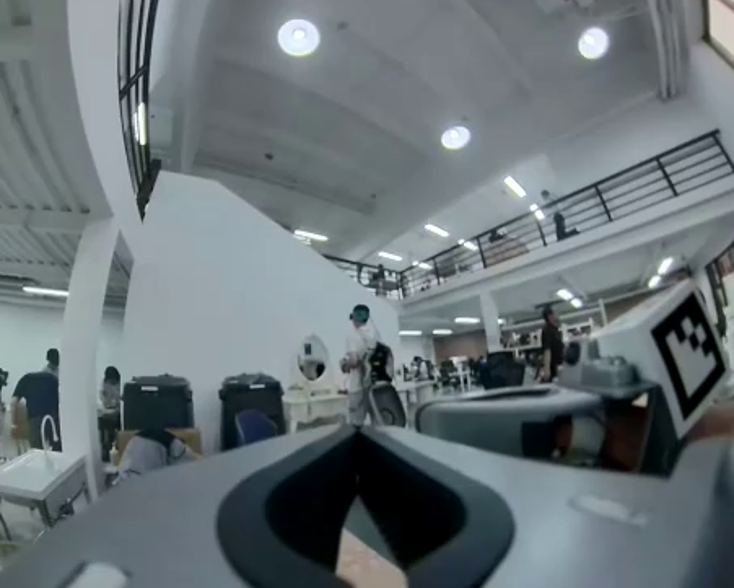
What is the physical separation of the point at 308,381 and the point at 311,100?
511.5cm

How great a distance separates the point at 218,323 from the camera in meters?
2.466

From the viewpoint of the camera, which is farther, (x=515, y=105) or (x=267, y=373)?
(x=515, y=105)

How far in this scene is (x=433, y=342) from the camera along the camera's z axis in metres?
9.299

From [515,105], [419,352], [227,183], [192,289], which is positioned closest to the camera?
[192,289]

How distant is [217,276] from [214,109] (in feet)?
12.887

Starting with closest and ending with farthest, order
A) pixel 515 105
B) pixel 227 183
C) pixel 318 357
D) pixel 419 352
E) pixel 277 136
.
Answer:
pixel 318 357
pixel 515 105
pixel 277 136
pixel 227 183
pixel 419 352

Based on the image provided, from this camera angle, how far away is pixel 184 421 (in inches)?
60.33

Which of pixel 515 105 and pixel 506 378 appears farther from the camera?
pixel 515 105

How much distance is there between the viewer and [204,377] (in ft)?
7.216

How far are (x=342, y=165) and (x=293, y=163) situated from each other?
122.3cm

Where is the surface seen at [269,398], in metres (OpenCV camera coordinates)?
(-0.859, 0.921, 1.953)

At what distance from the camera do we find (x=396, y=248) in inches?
346.76

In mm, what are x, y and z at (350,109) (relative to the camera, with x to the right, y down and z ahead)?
(-289, -3788, 4398)

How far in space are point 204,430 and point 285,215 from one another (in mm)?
6675

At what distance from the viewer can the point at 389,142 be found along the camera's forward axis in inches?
208.72

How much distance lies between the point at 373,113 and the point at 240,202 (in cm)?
342.8

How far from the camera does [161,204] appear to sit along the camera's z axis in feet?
7.733

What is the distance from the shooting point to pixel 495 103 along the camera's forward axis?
152.96 inches

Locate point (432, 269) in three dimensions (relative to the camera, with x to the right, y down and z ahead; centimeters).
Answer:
(168.1, -63.8, 624.5)

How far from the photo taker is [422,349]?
8.858 m

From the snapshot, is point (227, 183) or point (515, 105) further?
point (227, 183)

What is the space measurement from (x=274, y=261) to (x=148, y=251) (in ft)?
5.078
